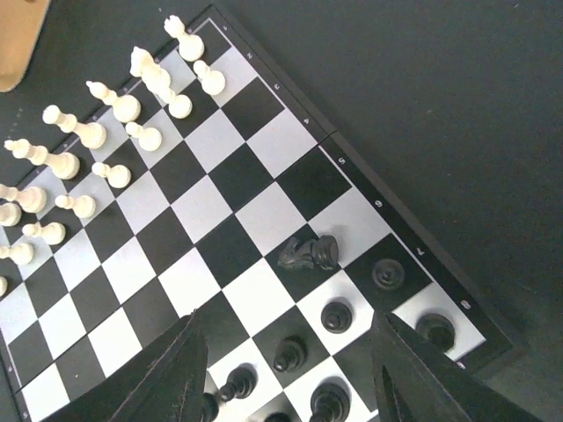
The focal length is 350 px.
Q1. What's the offset between my fingertips and the board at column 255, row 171, per axis of my own frame? Give it in millimeters.
A1. left by 18, up by 3, forward by 124

Q2. what depth is the black pawn at column 337, row 314 at
Give it in millimeters. Number only.
A2. 169

Q3. Sideways, where's the black pawn at column 337, row 314 compared to the fingertips? Give it in millimeters.
A3. right by 25

